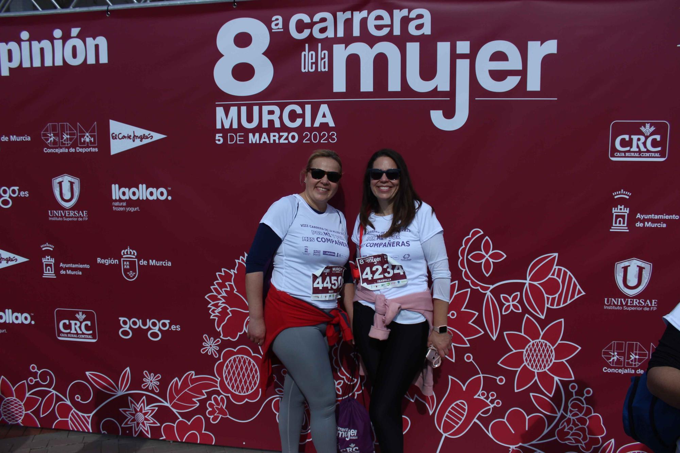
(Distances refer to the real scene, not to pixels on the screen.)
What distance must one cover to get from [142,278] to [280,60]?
5.46ft

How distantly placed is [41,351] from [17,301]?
390 millimetres

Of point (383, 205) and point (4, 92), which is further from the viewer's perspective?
point (4, 92)

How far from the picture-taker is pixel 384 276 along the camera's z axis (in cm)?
215

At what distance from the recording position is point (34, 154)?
9.21ft

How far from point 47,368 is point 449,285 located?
278 cm

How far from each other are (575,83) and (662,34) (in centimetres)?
50

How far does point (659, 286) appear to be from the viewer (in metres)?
2.37

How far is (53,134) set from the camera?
110 inches

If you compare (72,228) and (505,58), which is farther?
(72,228)

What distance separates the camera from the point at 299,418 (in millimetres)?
2285

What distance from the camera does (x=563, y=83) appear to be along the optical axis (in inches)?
92.8

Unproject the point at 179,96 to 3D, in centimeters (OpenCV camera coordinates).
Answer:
(-101, -82, 264)

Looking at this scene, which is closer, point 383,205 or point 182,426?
point 383,205

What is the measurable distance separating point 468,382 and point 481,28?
2103mm

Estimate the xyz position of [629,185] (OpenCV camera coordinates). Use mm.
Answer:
(1637, -235, 2361)

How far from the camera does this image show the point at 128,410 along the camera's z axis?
2840mm

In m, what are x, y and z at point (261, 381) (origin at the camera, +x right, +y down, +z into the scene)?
(-0.46, 0.91, 2.45)

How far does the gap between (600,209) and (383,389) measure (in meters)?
1.59

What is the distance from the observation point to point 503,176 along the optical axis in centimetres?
244

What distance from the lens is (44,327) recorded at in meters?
2.88
